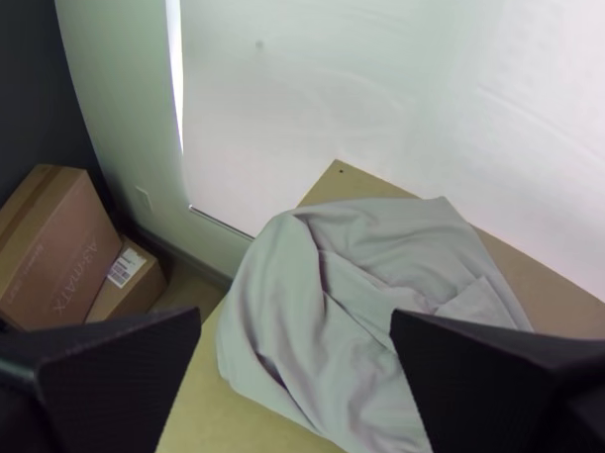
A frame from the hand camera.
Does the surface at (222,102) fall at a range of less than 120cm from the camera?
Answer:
yes
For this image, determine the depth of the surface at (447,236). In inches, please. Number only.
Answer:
21.0
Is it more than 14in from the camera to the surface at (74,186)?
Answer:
yes
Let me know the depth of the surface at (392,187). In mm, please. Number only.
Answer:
595
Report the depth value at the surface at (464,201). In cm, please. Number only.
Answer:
56.3
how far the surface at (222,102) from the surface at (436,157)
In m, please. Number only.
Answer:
0.449
